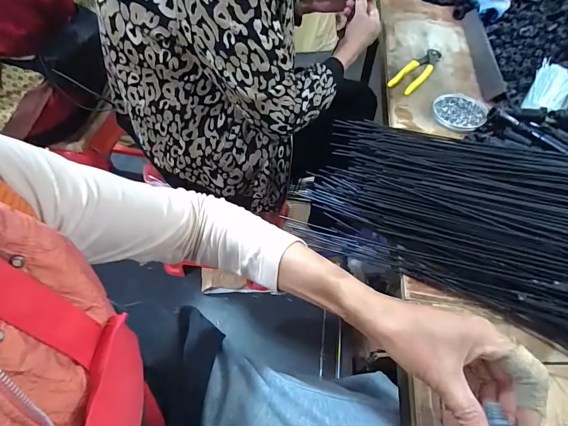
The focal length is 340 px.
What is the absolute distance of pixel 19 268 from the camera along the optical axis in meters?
0.21

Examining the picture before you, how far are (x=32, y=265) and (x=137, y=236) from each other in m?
0.12

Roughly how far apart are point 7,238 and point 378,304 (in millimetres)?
263

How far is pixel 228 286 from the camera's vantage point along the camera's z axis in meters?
1.16

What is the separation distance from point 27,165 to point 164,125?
468 mm

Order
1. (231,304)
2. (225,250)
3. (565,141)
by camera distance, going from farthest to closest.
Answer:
(231,304) → (565,141) → (225,250)

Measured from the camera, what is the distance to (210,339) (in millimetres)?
483

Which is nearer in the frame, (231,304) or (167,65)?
(167,65)

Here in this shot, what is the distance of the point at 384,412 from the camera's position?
0.40 metres

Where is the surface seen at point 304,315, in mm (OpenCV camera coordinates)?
(64, 325, 1093)

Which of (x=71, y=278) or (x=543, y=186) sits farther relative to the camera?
(x=543, y=186)

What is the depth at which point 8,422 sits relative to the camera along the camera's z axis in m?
0.17

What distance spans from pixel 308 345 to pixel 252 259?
2.476 ft

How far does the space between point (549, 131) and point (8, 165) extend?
67.2 centimetres

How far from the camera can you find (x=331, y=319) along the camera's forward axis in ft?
3.53

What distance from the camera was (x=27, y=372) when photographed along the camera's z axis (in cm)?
19.6

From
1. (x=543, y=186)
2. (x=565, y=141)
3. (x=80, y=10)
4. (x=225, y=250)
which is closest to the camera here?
(x=225, y=250)

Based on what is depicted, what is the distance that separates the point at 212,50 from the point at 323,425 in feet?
1.72

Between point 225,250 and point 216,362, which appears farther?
point 216,362

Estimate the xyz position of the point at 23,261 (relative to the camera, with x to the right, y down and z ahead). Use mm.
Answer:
(-157, 29, 207)

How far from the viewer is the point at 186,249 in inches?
15.81

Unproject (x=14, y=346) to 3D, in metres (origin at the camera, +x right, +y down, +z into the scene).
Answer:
(-0.153, 0.076, 0.195)

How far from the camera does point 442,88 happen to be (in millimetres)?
641
